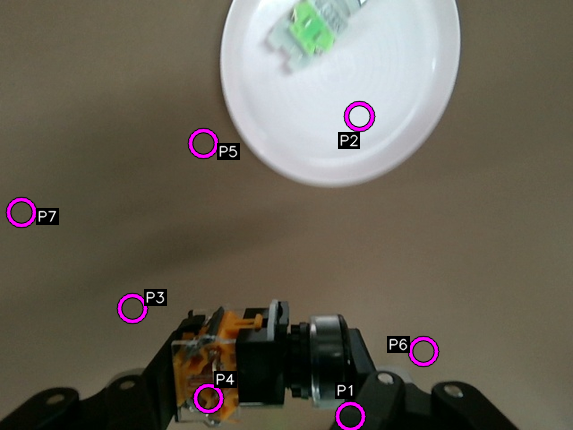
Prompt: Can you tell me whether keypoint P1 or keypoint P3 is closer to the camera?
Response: Keypoint P1

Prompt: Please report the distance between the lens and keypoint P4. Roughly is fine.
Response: 13cm

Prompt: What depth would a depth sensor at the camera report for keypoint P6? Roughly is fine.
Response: 45cm

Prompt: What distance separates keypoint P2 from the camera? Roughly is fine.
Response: 30cm

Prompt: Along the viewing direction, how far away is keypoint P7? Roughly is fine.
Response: 29cm

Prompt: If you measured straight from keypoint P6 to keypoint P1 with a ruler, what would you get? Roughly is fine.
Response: 41cm

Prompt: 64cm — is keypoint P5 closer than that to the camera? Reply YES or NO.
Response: YES

